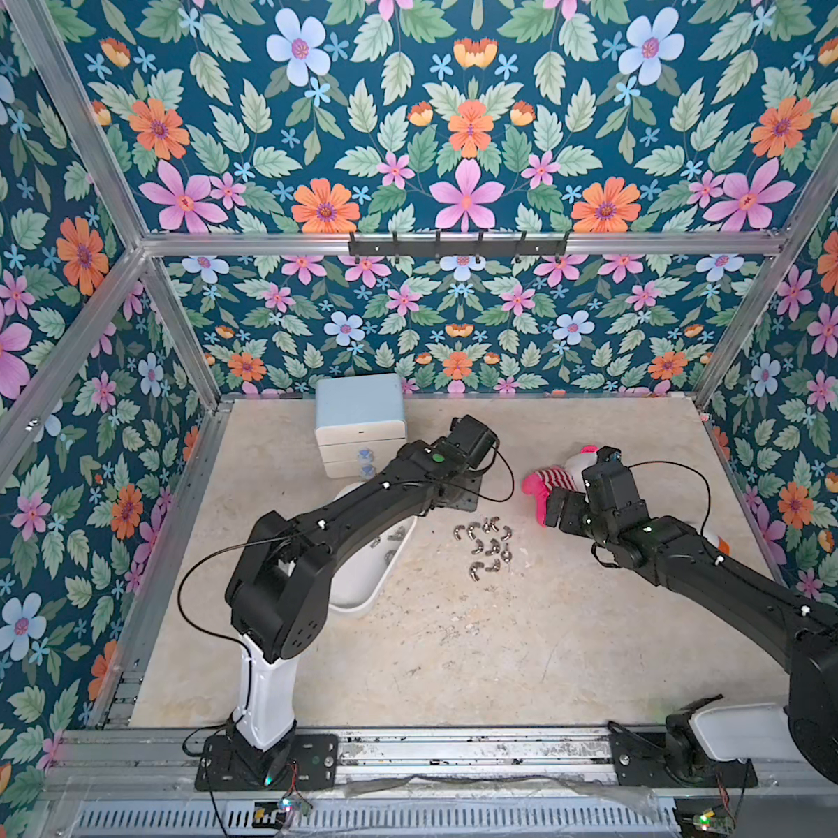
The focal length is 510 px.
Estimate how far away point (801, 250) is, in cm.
93.6
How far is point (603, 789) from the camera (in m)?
0.72
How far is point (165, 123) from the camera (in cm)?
80.5
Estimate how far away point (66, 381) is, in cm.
74.3
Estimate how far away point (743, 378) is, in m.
1.11
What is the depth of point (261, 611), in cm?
50.8
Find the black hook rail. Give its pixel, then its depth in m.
(436, 246), 0.937 m
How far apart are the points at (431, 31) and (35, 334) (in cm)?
70.8
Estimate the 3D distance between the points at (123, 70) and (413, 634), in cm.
98.0
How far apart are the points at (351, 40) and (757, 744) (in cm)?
102.1
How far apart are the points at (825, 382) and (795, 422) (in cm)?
10.1
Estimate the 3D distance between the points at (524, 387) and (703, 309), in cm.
41.4
